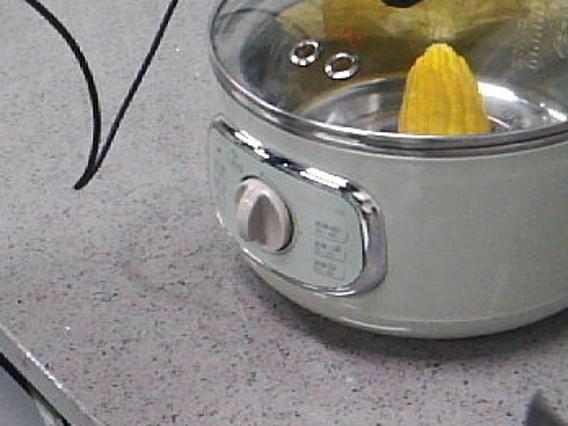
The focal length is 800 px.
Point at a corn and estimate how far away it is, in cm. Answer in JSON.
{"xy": [443, 102], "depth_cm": 44.3}
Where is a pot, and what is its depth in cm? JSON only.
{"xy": [421, 235], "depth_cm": 36.5}
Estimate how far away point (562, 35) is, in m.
0.47
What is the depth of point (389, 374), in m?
0.43
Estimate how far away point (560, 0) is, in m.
0.46
